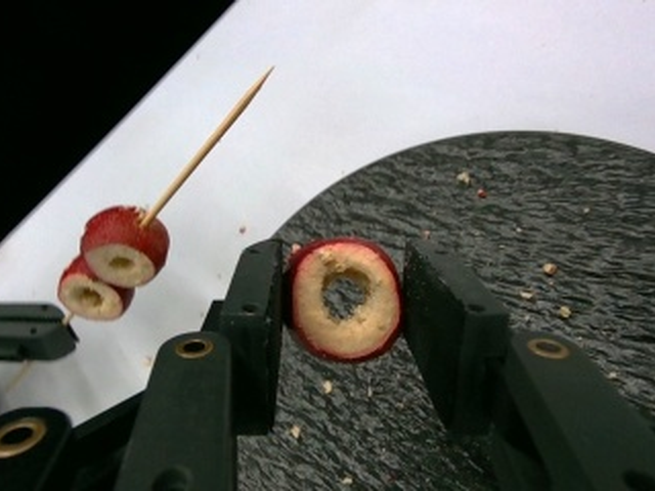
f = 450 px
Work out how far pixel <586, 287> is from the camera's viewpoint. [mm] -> 154 mm
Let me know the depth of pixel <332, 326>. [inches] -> 3.5 in
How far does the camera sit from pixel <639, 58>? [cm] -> 20.6 cm
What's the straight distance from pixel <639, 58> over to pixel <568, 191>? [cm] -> 9.0 cm
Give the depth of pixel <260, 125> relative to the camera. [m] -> 0.319 m
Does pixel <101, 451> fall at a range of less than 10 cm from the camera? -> yes
